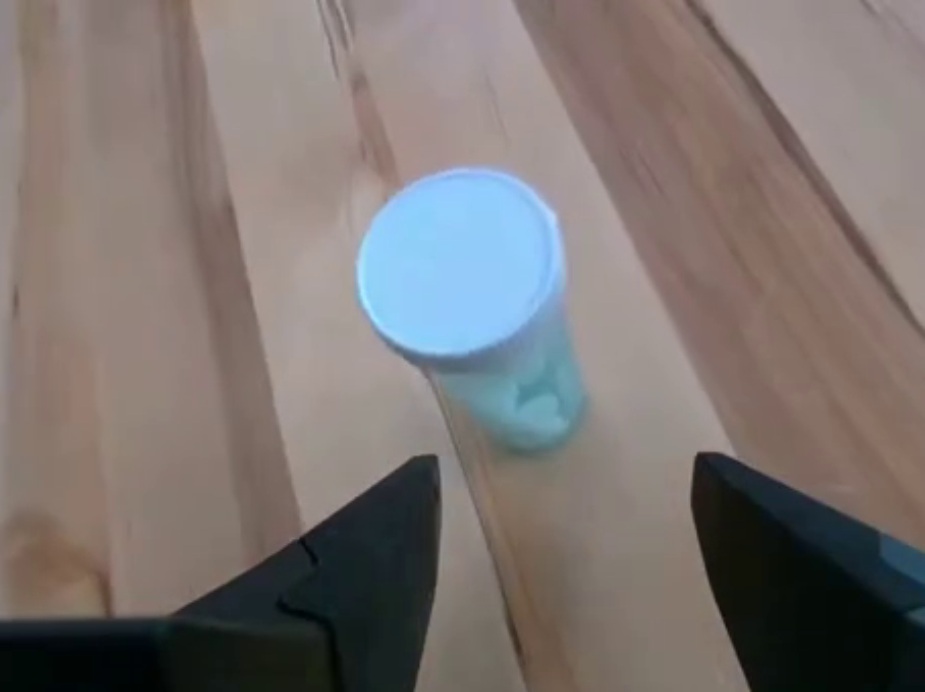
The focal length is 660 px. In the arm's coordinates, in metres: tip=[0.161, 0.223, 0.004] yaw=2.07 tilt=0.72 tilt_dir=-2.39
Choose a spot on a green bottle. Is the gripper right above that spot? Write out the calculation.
Green bottle: at (471, 296)
Where the gripper would land: (594, 499)
Error right in the image ≈ -0.008 m
Error up in the image ≈ 0.018 m
Image right, in the arm's axes = (cos(yaw), sin(yaw)) = (cos(2.07), sin(2.07)) = (-0.479, 0.878)
Image up, in the arm's axes = (-sin(yaw), cos(yaw)) = (-0.878, -0.479)
Move = error right × image right + error up × image up = -0.008 × (-0.479, 0.878) + 0.018 × (-0.878, -0.479) = (-0.012, -0.016) m
New position = tip + move = (0.161, 0.223) + (-0.012, -0.016) = (0.149, 0.207) m
Length of the move = √((-0.012)² + (-0.016)²) = 0.02000 m
Lined up (within 0.02 m)? 0.02000 ≥ 0.02, so no
